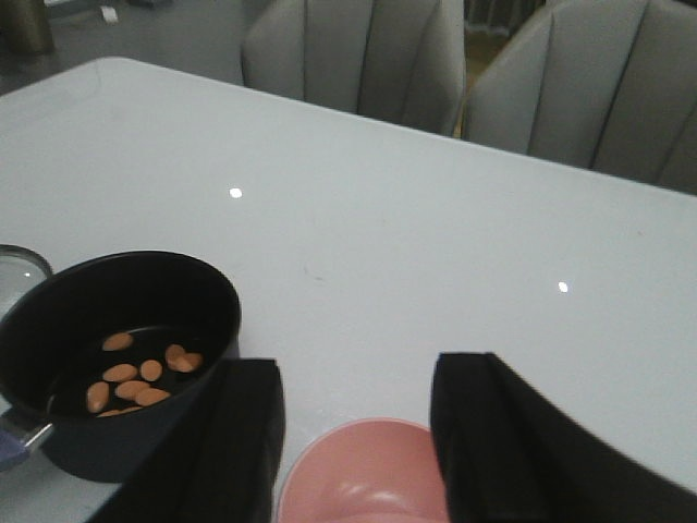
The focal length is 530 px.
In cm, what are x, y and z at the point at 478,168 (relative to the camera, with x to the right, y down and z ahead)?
(19.2, -11.6, 77.4)

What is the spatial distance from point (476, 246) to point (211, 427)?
568mm

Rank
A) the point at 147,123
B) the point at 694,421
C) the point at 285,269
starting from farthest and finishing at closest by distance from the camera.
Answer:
the point at 147,123, the point at 285,269, the point at 694,421

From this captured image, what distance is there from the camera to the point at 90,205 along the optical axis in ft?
2.192

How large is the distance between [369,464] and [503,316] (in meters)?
0.225

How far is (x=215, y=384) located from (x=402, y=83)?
1089 millimetres

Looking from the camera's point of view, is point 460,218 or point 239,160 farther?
point 239,160

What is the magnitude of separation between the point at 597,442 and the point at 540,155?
3.490ft

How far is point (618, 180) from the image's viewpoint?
75.8cm

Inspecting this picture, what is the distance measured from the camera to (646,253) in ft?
2.060

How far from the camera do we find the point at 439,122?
103.6cm

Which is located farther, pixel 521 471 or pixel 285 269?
pixel 285 269

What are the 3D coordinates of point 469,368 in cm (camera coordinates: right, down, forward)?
(2.4, 2.3, 10.5)

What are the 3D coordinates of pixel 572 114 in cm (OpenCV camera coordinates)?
(42.7, -25.2, 101.6)

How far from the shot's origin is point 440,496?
14.57 inches

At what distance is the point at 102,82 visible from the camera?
38.32 inches

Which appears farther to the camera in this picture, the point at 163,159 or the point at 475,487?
the point at 163,159

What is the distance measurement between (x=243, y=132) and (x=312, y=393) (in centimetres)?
51.0

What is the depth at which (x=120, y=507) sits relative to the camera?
0.223 ft

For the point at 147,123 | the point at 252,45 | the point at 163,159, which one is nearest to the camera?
the point at 163,159

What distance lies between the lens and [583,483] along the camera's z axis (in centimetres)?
6.7

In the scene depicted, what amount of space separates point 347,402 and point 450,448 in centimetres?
36.8

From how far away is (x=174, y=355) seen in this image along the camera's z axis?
0.469m
